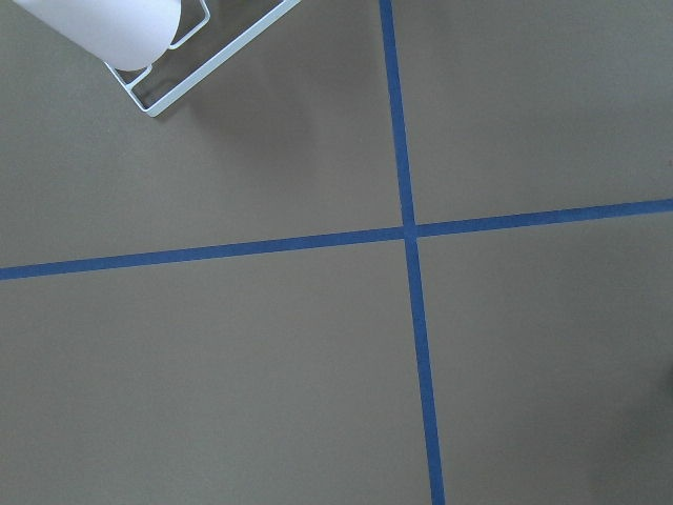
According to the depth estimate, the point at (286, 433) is 39 cm from the camera.
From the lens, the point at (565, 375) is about 38 cm away.
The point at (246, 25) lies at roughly 41 cm from the camera.
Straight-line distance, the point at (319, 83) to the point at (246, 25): 8 cm.
